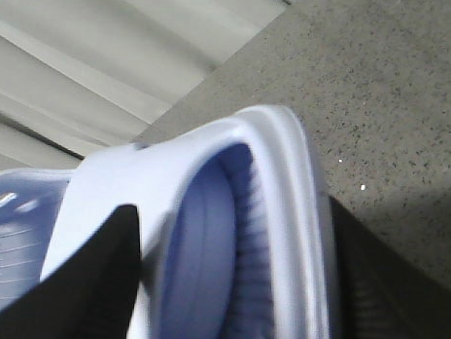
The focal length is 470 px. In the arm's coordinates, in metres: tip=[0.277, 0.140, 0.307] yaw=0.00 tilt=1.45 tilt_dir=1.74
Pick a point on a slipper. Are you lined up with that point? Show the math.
Slipper: pixel (294, 173)
Where the gripper would land if lowered vertically: (260, 250)
Gap right in the picture ~ 0.023 m
Gap up in the picture ~ 0.003 m
Picture right, in the arm's axes = (cos(yaw), sin(yaw)) = (cos(0.00), sin(0.00)) = (1.000, 0.000)
Picture up, in the arm's axes = (-sin(yaw), cos(yaw)) = (0.000, 1.000)
Move = gap right * picture right + gap up * picture up = 0.023 * (1.000, 0.000) + 0.003 * (0.000, 1.000) = (0.023, 0.003) m
Goal = tip + move = (0.277, 0.140) + (0.023, 0.003) = (0.300, 0.143) m
Length of the move = sqrt(0.023**2 + 0.003**2) = 0.023 m
Lined up (within 0.02 m)? 0.023 >= 0.02, so no
